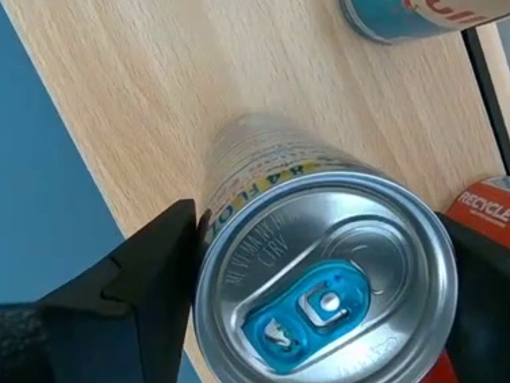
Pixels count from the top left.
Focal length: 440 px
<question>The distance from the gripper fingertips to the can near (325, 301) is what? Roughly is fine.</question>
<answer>About 3 centimetres.</answer>
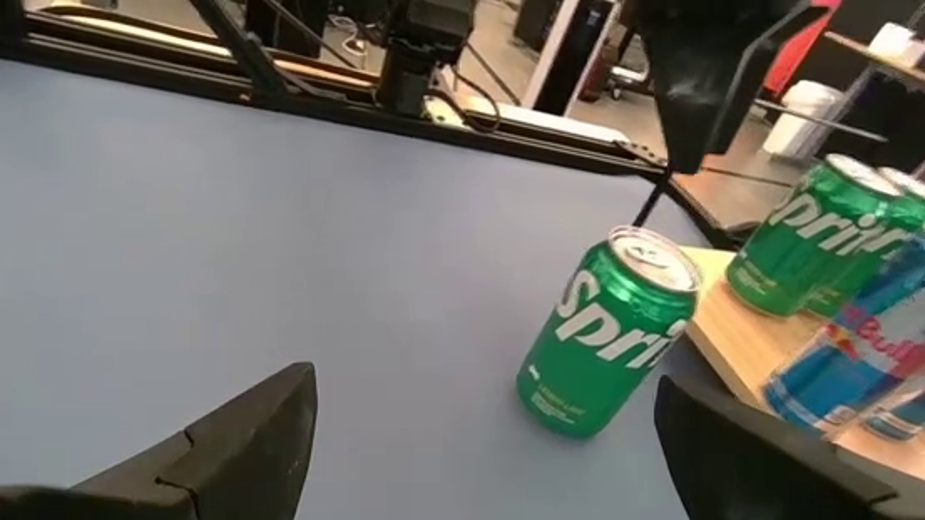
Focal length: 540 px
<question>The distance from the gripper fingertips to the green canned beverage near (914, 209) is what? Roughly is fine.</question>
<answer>About 43 centimetres.</answer>
